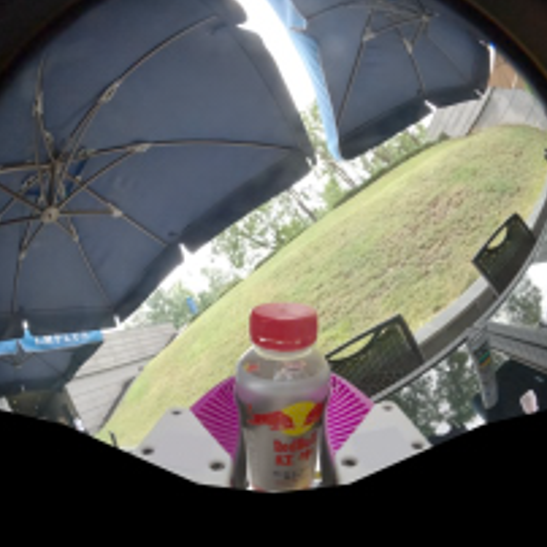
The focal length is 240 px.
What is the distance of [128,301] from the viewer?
6.848ft

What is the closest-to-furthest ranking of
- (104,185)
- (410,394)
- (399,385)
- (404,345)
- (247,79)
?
(410,394)
(399,385)
(404,345)
(247,79)
(104,185)

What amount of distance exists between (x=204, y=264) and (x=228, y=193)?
4331mm

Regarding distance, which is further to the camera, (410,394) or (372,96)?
(372,96)

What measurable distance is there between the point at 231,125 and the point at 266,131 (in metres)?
0.25

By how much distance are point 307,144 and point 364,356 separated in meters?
1.38

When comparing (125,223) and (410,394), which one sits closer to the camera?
(410,394)

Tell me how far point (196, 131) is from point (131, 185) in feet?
1.86

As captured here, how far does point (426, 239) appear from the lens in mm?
2940

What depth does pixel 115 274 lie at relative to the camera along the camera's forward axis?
184.3cm

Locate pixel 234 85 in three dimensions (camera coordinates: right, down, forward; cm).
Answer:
(-21.8, -104.7, 98.3)

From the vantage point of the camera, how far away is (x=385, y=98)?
131.5 centimetres

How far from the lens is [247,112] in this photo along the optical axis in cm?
119.4

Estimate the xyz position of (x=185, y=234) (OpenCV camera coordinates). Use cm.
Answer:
(-73.2, -33.0, 186.5)

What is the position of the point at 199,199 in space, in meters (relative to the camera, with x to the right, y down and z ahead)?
(-0.564, -0.567, 1.678)

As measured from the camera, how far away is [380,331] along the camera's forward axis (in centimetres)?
85.0

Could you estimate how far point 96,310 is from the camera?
196.7cm

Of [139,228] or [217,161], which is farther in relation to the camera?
[139,228]

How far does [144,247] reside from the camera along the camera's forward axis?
5.943 feet

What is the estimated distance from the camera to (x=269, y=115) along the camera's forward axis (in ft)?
4.13

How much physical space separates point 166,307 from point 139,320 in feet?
3.29

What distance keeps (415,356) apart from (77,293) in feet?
8.53

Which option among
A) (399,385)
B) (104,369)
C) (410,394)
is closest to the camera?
(410,394)
